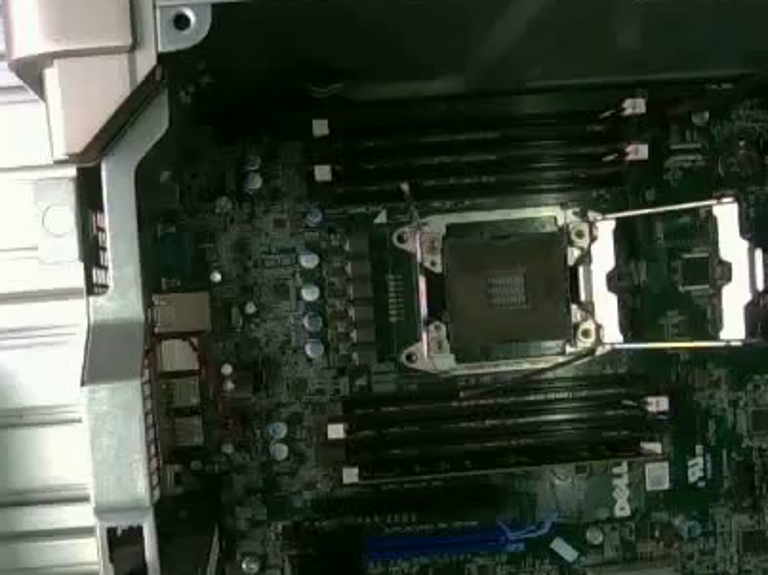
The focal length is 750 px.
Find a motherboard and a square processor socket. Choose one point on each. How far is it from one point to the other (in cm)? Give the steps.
Motherboard: at (475, 353), depth: about 35.4 cm
Square processor socket: at (504, 277), depth: about 35.2 cm
Gap in the image plane: about 3.8 cm
Depth gap = 35.4 - 35.2 = 0.2 cm
Straight-line distance = sqrt(gap in the image plane^2 + depth gap^2) = sqrt(3.8^2 + 0.2^2) = 3.8 cm
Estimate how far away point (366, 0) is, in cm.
20.9
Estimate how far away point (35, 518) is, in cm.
37.4
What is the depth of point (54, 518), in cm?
37.3
